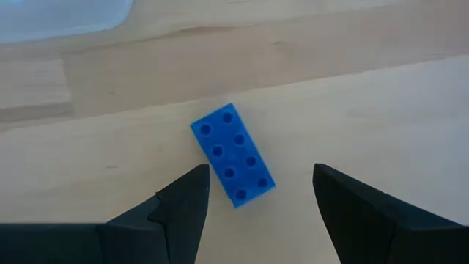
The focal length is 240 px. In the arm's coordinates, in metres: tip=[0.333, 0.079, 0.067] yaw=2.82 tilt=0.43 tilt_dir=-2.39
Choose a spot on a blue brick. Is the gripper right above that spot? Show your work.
Blue brick: pixel (234, 153)
Spot straight below the gripper: (235, 164)
Gap right in the picture ≈ -0.001 m
Gap up in the picture ≈ 0.008 m
Picture right, in the arm's axes = (cos(yaw), sin(yaw)) = (cos(2.82), sin(2.82)) = (-0.949, 0.316)
Picture up, in the arm's axes = (-sin(yaw), cos(yaw)) = (-0.316, -0.949)
Move = gap right × picture right + gap up × picture up = -0.001 × (-0.949, 0.316) + 0.008 × (-0.316, -0.949) = (-0.002, -0.008) m
Target = tip + move = (0.333, 0.079) + (-0.002, -0.008) = (0.331, 0.071) m
Distance to move = √((-0.002)² + (-0.008)²) = 0.008 m
Lined up (within 0.02 m)? 0.008 < 0.02, so yes
